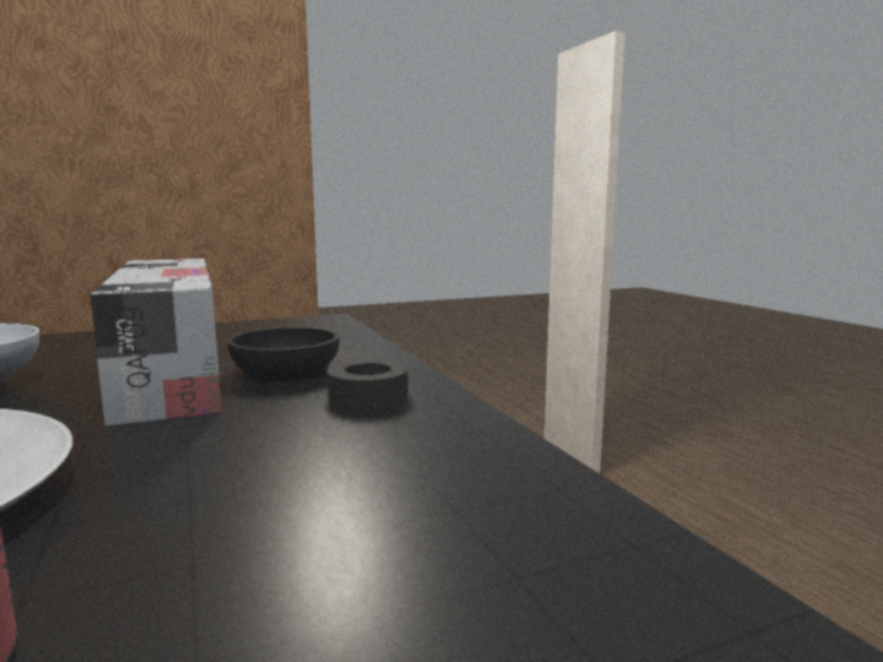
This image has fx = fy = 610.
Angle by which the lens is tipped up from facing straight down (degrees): 78
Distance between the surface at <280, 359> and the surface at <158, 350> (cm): 9.5
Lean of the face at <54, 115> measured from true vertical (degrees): 0
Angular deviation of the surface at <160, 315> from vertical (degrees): 0
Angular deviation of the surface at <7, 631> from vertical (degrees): 0
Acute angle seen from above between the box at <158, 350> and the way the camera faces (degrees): 22
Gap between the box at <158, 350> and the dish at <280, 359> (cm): 1.0
